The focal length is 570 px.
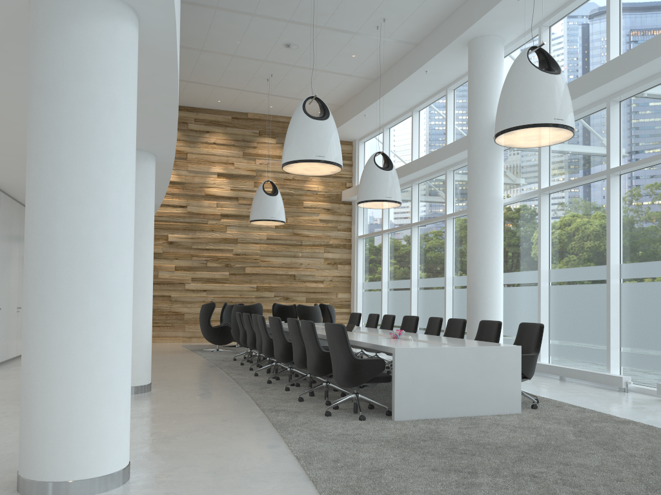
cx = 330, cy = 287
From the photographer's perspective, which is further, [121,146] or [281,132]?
[281,132]

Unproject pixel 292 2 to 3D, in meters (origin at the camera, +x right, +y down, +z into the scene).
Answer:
(-0.71, -5.24, 10.54)

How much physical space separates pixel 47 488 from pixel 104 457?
0.35 metres

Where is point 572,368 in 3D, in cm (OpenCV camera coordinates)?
(374, 126, 885)

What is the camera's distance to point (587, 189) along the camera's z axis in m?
9.09

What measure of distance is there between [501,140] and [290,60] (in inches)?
309

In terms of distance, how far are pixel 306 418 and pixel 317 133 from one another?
4.01 metres

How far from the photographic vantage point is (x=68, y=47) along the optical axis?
347 centimetres

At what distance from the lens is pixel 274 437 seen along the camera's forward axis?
16.4 feet

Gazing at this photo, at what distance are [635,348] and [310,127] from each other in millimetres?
5518

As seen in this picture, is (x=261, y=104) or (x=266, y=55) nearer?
(x=266, y=55)

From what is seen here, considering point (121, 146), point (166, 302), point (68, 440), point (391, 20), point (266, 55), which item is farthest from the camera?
point (166, 302)

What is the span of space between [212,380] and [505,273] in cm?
600

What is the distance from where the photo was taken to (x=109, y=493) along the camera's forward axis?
11.5 ft

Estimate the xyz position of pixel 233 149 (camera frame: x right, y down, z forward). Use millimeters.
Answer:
(-2797, -4003, 16593)

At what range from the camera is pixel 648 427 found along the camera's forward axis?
18.2ft

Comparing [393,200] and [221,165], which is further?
[221,165]

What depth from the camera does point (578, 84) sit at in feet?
28.0

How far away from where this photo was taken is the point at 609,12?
8.48m

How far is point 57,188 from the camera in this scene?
344 cm

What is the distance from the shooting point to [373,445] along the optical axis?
470cm

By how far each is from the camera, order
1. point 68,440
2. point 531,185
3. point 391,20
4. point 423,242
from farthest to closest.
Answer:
point 423,242
point 391,20
point 531,185
point 68,440

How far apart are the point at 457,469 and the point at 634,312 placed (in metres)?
5.39
